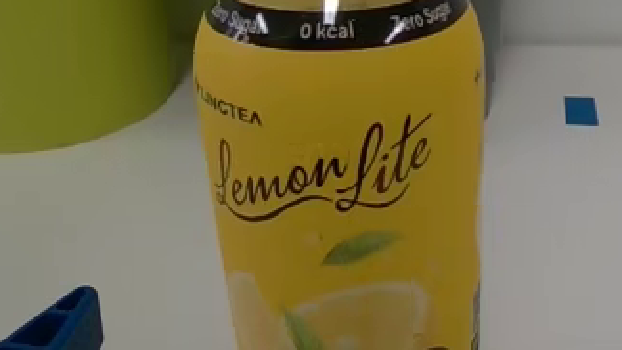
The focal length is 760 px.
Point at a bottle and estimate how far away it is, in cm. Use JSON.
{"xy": [347, 218], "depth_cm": 14.4}
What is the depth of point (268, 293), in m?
0.16
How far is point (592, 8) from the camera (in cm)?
54.1
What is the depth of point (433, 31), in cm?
13.9
